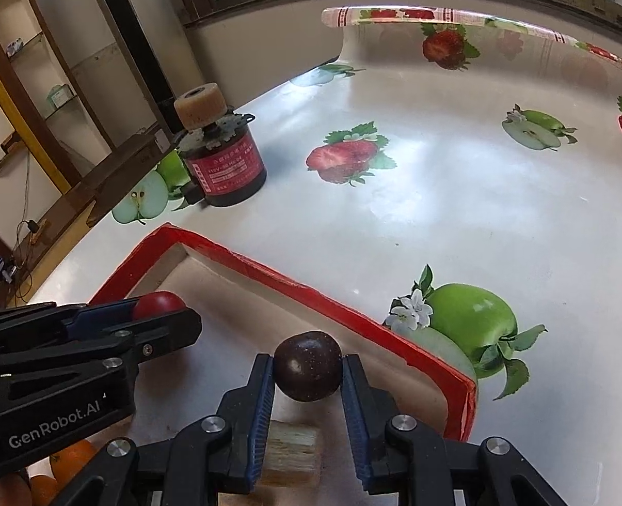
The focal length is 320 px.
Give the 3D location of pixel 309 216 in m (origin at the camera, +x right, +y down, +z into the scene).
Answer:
(-0.001, -0.024, 0.213)

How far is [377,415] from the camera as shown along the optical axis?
3.10 inches

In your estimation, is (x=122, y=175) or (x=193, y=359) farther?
(x=122, y=175)

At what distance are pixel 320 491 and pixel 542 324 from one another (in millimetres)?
133

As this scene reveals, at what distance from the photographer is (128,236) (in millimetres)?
243

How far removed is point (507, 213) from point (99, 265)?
1.025 feet

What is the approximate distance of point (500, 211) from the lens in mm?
180

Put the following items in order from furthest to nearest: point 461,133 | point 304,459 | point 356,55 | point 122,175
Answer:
point 122,175
point 356,55
point 461,133
point 304,459

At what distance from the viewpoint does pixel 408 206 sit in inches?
7.86

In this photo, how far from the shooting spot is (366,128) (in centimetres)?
27.4

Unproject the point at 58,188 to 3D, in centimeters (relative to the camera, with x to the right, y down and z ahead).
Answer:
(-151.5, -43.1, 144.9)

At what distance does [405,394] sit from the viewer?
12.4 cm

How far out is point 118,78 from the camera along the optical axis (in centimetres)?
145.5

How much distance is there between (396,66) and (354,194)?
25.9 centimetres

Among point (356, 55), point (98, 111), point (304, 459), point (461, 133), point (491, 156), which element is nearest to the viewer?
point (304, 459)

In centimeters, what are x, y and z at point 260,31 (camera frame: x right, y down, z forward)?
(-23.9, -111.4, 129.6)

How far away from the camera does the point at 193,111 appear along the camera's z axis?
0.188 m

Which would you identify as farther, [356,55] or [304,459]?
[356,55]

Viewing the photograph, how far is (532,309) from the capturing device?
135 mm

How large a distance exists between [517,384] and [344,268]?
11.2 centimetres

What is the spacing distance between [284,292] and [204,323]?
5.6 cm

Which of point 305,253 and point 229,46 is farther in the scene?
point 229,46

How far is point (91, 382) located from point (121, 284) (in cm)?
12.9
